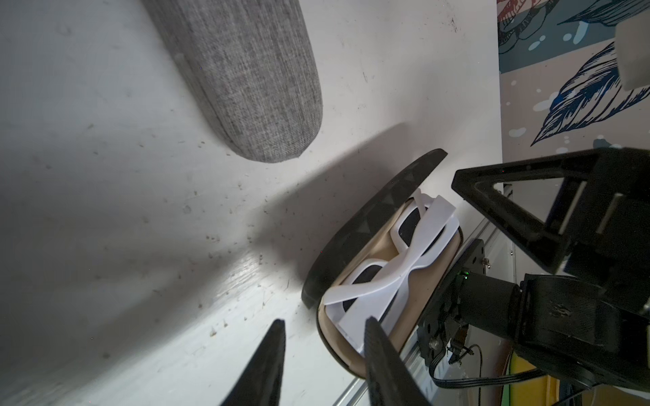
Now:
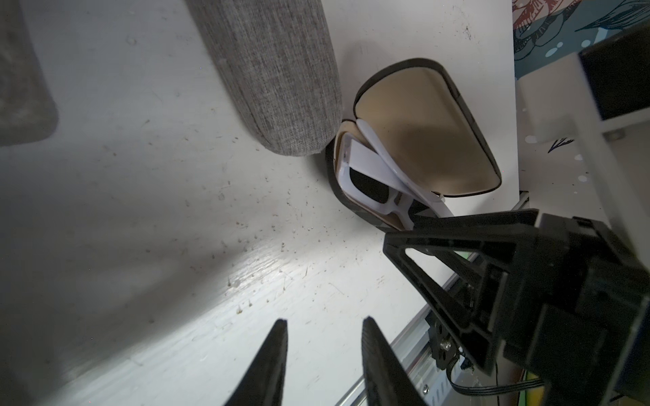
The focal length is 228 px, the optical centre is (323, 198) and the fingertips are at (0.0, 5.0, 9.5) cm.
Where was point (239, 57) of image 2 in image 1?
[197, 51]
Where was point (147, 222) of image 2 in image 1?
[95, 241]
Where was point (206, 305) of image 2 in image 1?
[176, 329]
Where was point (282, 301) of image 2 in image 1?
[262, 318]
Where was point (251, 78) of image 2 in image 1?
[212, 76]
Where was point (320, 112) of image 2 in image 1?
[296, 113]
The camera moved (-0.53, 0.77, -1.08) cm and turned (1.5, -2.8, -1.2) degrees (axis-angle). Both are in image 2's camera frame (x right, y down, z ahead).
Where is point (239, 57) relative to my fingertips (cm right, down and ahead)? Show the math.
Same point in image 1: (197, 51)
Lens distortion: small
Without the rotation = (197, 51) rotated by (-1.5, 2.8, 1.2) degrees = (216, 60)
Shift in x = 216 - 239 = -23 px
Pixels from centre = 216 - 323 = -107 px
Depth = (focal length * move right - pixels from centre * move ahead) / shift = (228 * (-0.53) - (-107) * (-1.08)) / (-23) = (-120.84 - 115.56) / (-23) = -236.4 / (-23) = 10.3 cm
Right of the camera ≈ -3.8 cm
Down from the camera ≈ -6.0 cm
Offset = (right, down, depth) - fingertips = (-3.8, -6.0, 10.3) - (0.0, 5.0, 9.5) = (-3.8, -11.0, 0.8) cm
Between the fingers? no
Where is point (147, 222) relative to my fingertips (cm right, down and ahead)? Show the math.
Same point in image 1: (95, 241)
Lens distortion: small
Without the rotation = (95, 241) rotated by (-1.5, 2.8, 1.2) degrees = (114, 241)
Shift in x = 114 - 147 = -33 px
Pixels from centre = 114 - 323 = -209 px
Depth = (focal length * move right - pixels from centre * move ahead) / shift = (228 * (-0.53) - (-209) * (-1.08)) / (-33) = (-120.84 - 225.72) / (-33) = -346.56 / (-33) = 10.5 cm
Right of the camera = (x - centre x) * depth / focal length = (147 - 323) * 10.5 / 228 = -8.1 cm
Down from the camera = (y - centre y) * depth / focal length = (222 - 198) * 10.5 / 228 = 1.1 cm
Offset = (right, down, depth) - fingertips = (-8.1, 1.1, 10.5) - (0.0, 5.0, 9.5) = (-8.1, -3.9, 1.0) cm
Between the fingers? no
